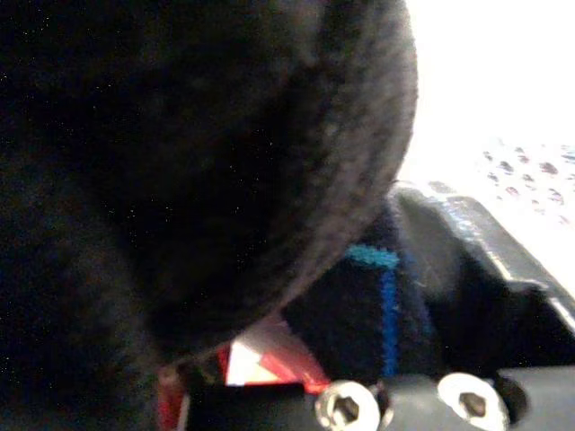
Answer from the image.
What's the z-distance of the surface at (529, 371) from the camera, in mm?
58 millimeters.
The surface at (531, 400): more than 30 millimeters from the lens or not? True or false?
True.
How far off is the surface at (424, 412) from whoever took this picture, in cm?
5.2 centimeters.
